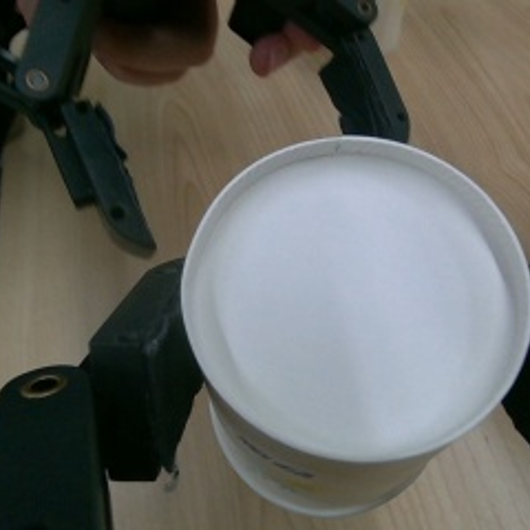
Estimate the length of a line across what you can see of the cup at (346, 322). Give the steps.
Actual size ≈ 5.5 cm
Edge pixels: (200, 365), (529, 270)
Size in pixels = √((529 − 200)² + (365 − 270)²) = 342 px
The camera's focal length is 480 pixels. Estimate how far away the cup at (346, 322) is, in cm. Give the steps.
Depth = focal length × actual size / size in pixels = 480 × 5.5 / 342 = 7.7 cm
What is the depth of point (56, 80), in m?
0.119
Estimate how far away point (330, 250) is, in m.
0.084
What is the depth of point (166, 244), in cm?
28.1
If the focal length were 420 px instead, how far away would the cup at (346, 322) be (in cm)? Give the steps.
Depth = focal length × actual size / size in pixels = 420 × 5.5 / 342 = 6.8 cm
